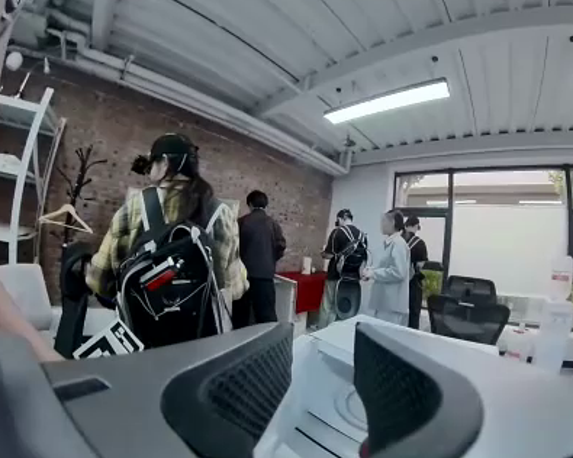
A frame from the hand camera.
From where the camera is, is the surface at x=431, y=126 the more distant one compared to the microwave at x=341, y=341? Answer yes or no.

yes

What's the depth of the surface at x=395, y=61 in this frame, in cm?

130.2

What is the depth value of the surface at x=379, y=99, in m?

1.602

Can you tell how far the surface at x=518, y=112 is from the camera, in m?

1.402

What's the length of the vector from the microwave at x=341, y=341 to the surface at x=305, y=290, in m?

2.559

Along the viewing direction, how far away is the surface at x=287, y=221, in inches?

137.6

